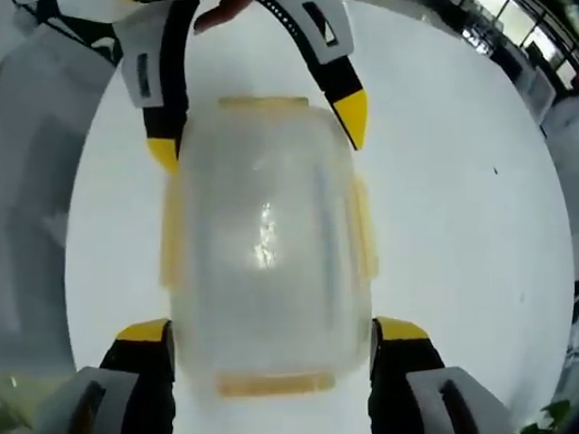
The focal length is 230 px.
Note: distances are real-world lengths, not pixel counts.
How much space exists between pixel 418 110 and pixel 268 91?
21.0 centimetres

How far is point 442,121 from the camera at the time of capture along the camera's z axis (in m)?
0.27

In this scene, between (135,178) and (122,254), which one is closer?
(122,254)

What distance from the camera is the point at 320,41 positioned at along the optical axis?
3.45 inches

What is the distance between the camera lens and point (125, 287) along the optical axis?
16.4cm

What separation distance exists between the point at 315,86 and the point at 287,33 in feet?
0.46

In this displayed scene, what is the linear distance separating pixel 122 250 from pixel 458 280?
352 millimetres

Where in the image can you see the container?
(267, 254)

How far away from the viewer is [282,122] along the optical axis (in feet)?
0.49

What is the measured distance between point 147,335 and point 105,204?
6.92 inches

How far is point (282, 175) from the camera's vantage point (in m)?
0.14

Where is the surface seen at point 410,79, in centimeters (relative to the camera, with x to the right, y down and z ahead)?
(20.0, -21.7, 28.8)

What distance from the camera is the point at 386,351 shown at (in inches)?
2.91

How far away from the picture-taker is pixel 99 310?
0.500 feet

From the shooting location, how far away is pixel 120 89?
0.22 meters

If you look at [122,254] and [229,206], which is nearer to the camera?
[229,206]

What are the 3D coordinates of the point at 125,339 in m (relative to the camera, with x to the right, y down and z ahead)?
(-0.065, 0.051, 0.067)

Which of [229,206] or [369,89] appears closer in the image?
[229,206]
